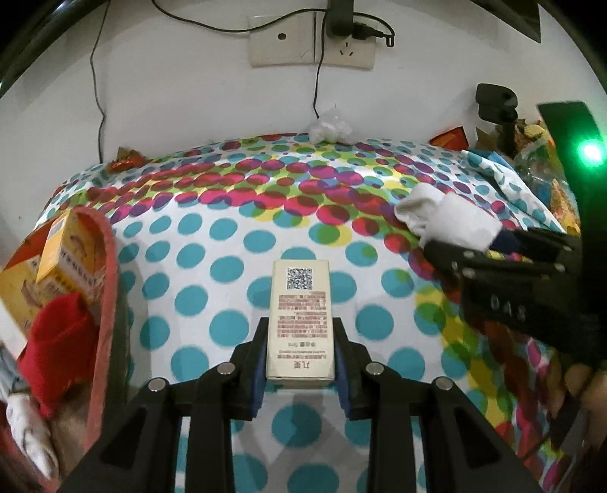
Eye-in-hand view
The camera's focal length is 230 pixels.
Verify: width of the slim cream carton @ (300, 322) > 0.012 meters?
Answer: Yes.
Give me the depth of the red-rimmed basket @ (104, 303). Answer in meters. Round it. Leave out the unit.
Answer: 0.09
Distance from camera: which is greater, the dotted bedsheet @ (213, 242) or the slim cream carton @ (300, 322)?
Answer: dotted bedsheet
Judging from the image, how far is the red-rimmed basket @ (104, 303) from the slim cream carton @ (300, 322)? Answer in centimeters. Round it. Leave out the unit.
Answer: 11
